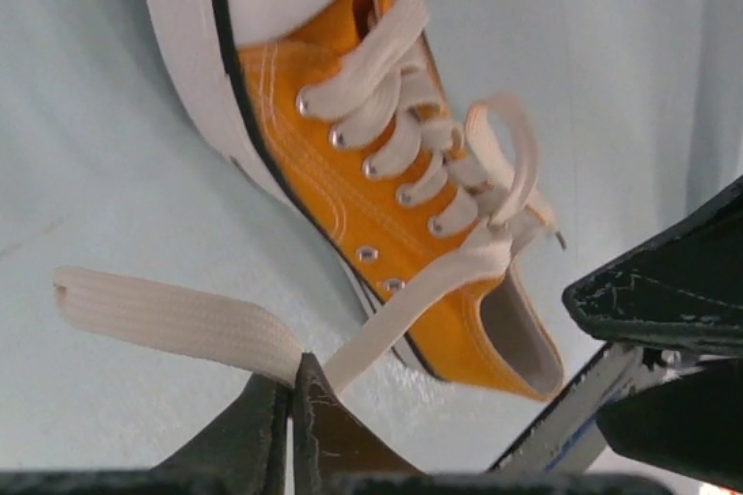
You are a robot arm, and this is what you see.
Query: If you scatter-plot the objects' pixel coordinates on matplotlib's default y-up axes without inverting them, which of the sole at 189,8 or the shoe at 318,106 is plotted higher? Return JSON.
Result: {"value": "the shoe"}
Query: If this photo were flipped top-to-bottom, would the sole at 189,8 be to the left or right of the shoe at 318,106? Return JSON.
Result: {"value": "left"}
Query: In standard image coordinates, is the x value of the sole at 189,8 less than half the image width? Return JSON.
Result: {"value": "yes"}
